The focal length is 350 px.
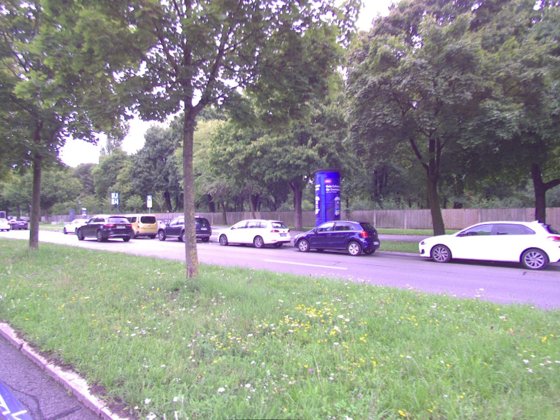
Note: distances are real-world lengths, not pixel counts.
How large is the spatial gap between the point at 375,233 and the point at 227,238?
8.21 metres

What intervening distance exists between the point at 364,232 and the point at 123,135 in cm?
992

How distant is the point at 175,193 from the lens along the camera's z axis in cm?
6329

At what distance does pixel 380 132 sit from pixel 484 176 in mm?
9826

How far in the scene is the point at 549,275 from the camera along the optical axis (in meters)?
9.62

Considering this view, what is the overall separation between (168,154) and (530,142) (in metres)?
56.9

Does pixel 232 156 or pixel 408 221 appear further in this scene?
pixel 408 221

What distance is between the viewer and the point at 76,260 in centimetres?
973

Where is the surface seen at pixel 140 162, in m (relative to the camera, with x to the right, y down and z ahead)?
(-25.46, -8.46, 62.67)

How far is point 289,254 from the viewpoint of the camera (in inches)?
591

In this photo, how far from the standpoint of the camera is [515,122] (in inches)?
447

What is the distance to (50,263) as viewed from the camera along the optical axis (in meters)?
9.26

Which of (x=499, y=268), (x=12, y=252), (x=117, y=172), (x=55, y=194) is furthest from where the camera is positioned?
(x=117, y=172)

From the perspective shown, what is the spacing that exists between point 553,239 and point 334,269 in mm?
6617

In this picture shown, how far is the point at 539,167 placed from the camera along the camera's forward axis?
19.6 metres

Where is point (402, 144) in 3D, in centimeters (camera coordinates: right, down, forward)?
(734, -380, 2120)

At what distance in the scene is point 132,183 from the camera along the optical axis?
63.1 metres

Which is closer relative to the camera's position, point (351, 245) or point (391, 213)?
point (351, 245)

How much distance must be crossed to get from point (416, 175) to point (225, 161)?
30773 mm

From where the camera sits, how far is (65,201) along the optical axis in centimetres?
6520

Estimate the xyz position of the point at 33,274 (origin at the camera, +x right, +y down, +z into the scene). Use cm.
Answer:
(-544, 139, 752)

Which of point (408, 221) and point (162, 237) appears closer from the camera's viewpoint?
point (162, 237)

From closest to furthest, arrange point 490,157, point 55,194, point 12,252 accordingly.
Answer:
point 12,252 < point 490,157 < point 55,194
